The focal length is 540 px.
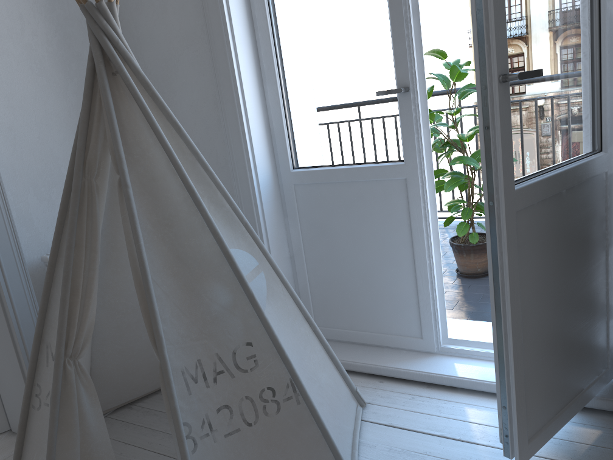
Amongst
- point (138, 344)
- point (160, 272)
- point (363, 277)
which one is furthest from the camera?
point (363, 277)

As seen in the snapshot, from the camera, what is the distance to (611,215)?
1.65 meters

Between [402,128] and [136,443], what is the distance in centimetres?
149

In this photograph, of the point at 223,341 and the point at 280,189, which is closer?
the point at 223,341

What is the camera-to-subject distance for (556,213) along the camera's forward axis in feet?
4.75

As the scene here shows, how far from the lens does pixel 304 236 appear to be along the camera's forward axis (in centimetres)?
231

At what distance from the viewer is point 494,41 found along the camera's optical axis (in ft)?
3.91

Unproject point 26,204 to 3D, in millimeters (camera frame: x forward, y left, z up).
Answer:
(2002, 1040, 94)

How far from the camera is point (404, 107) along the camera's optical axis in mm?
1927

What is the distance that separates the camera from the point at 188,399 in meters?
1.37

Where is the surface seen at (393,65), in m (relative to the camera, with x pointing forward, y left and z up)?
(1.92, -0.31, 0.58)

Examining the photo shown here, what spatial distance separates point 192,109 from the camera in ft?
7.45

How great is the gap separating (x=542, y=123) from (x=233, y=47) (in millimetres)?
1192

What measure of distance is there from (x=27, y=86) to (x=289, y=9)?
1.02 metres

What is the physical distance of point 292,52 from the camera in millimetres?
2110

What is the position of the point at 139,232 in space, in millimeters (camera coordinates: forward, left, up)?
(1383, 428, -7)

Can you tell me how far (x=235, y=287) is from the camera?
1.50m

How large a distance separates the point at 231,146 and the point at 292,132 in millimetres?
256

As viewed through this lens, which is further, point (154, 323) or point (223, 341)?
point (223, 341)

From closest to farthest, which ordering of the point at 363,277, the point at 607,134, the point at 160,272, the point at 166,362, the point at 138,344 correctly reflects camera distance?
the point at 166,362 → the point at 160,272 → the point at 607,134 → the point at 138,344 → the point at 363,277

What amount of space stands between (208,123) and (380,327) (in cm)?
111

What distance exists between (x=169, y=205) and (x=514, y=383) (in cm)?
104

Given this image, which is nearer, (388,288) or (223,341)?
(223,341)
